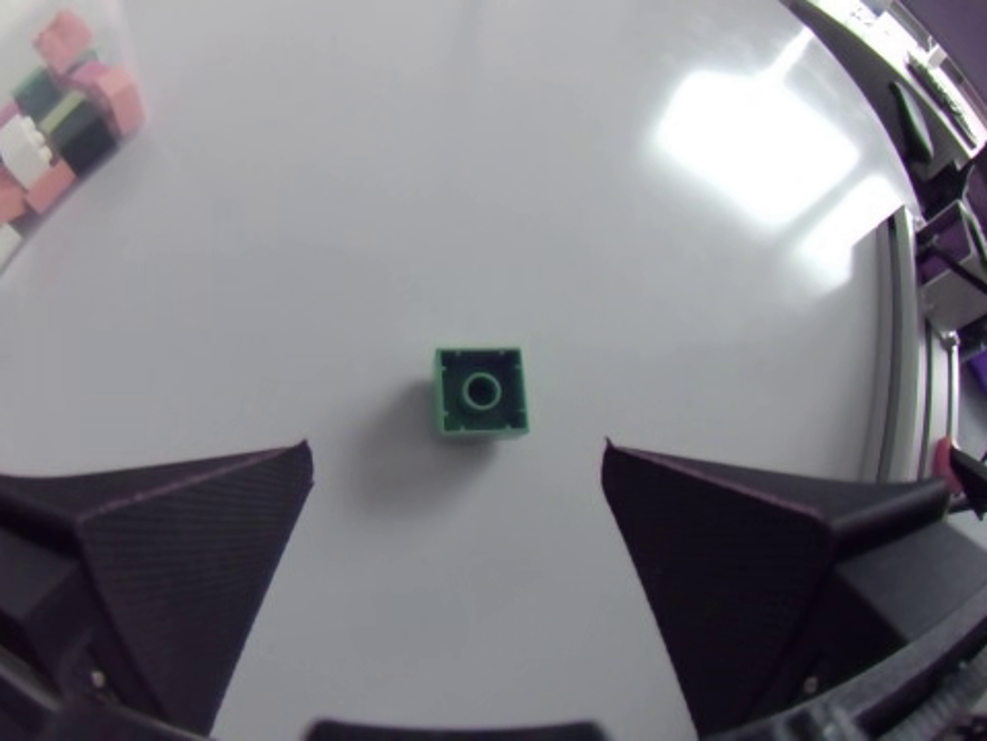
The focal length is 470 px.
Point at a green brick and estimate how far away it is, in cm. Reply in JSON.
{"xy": [482, 410], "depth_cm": 16.3}
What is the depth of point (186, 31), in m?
0.25
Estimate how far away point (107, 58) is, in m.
0.24
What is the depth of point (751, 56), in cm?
33.4
